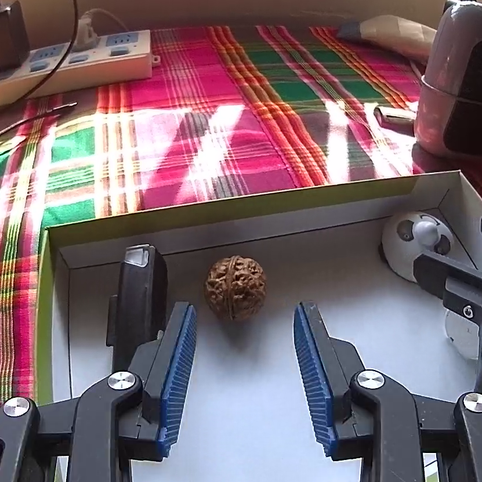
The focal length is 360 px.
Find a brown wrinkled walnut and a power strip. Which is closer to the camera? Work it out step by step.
Brown wrinkled walnut: pixel (236, 283), depth ≈ 15.1 cm
Power strip: pixel (123, 58), depth ≈ 29.0 cm
Compare the depths: 15.1 < 29.0
Answer: brown wrinkled walnut
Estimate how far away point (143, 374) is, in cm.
8.0
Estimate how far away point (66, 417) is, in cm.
6.7
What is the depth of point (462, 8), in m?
0.180
